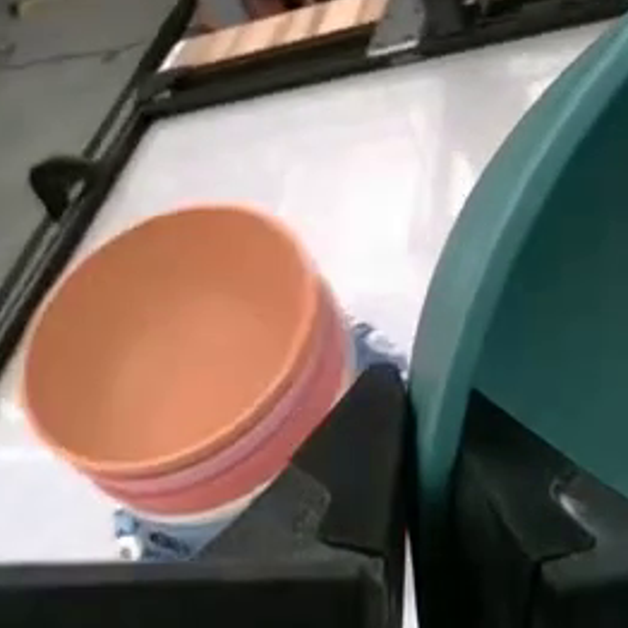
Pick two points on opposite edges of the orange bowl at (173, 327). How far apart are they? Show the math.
Real span ≈ 14.2 cm
Edges: (41, 433), (301, 248)
Apparent span = √((301 - 41)² + (433 - 248)²) = 319 px
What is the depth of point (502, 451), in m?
0.08
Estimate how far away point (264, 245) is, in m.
0.39
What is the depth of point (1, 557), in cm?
49.3
